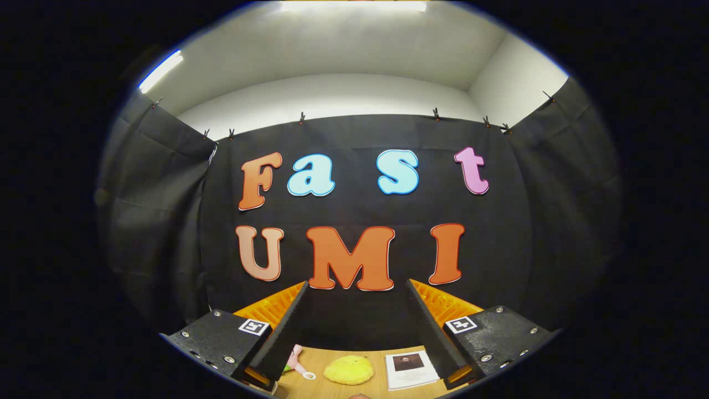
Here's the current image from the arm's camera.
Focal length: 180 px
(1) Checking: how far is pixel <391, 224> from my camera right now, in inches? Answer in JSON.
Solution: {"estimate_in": 29.6}
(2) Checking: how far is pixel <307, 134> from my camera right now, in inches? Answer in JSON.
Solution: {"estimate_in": 35.0}
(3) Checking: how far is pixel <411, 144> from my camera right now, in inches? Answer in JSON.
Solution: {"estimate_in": 33.6}
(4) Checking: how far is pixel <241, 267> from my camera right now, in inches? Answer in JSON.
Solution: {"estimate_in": 29.2}
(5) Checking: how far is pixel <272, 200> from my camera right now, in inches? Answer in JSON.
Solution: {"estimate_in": 31.5}
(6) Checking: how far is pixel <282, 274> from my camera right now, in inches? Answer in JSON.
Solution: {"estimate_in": 28.2}
